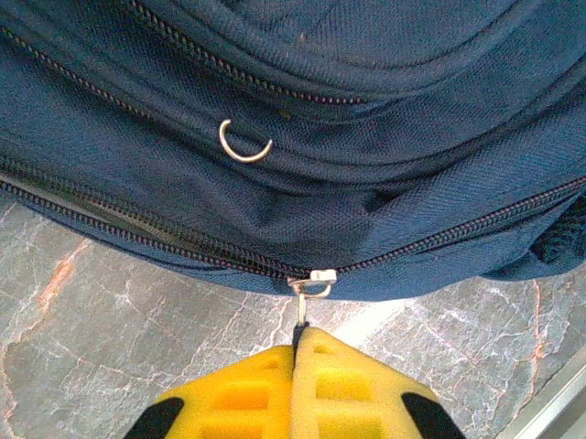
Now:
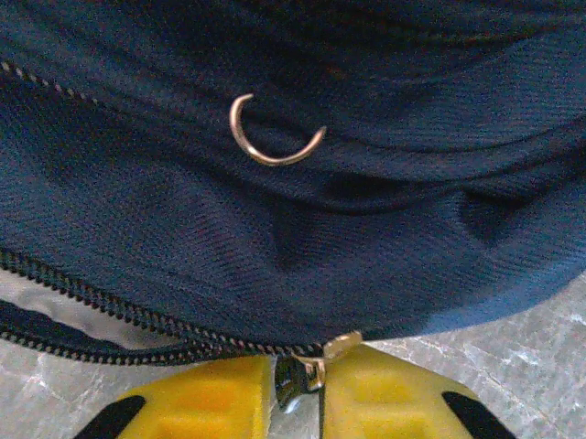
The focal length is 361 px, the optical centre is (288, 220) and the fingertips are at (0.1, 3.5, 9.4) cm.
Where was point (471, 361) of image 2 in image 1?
[415, 314]
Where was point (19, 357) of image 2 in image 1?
[115, 281]
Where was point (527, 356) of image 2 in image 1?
[458, 314]
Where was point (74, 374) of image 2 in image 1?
[147, 296]
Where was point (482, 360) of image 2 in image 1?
[424, 315]
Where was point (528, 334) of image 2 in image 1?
[459, 299]
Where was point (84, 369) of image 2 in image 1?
[154, 294]
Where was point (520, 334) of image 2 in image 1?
[453, 298]
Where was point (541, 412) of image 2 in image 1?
[466, 355]
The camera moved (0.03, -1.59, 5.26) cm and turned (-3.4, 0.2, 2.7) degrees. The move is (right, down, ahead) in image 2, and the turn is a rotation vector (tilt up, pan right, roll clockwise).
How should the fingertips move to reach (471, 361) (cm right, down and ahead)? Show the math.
Match in image 1: (415, 314)
Lens distortion: small
With the camera's turn undone = (415, 314) rotated by (3.4, -0.2, -2.7) degrees = (416, 285)
Parallax in y = 285 − 361 = -76 px
Pixels from centre = 285 − 220 = 65 px
Depth = (focal length × move down − pixels from centre × move ahead) ÷ parallax = (361 × (-1.59) − 65 × 5.26) ÷ (-76) = (-573.99 − 341.9) ÷ (-76) = -915.89 ÷ (-76) = 12.1 cm
Right of the camera = (x − centre x) × depth ÷ focal length = (471 − 288) × 12.1 ÷ 361 = 6.1 cm
Down from the camera = (y − centre y) × depth ÷ focal length = (361 − 220) × 12.1 ÷ 361 = 4.7 cm
From the fingertips = (right, down, depth) − fingertips = (6.1, 4.7, 12.1) − (0.1, 3.5, 9.4) = (6.0, 1.2, 2.7) cm
Is that point where the fingertips would close? no
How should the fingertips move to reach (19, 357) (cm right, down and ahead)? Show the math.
Match in image 1: (115, 281)
Lens distortion: small
With the camera's turn undone = (115, 281) rotated by (3.4, -0.2, -2.7) degrees = (118, 267)
Parallax in x = 118 − 19 = 99 px
Pixels from centre = 118 − 288 = -170 px
Depth = (focal length × move right − pixels from centre × move ahead) ÷ parallax = (361 × 0.03 − (-170) × 5.26) ÷ 99 = (10.83 − (-894.2)) ÷ 99 = 905.03 ÷ 99 = 9.1 cm
Right of the camera = (x − centre x) × depth ÷ focal length = (19 − 288) × 9.1 ÷ 361 = -6.8 cm
Down from the camera = (y − centre y) × depth ÷ focal length = (357 − 220) × 9.1 ÷ 361 = 3.5 cm
From the fingertips = (right, down, depth) − fingertips = (-6.8, 3.5, 9.1) − (0.1, 3.5, 9.4) = (-6.9, 0.0, -0.3) cm
Is that point where the fingertips would close? no
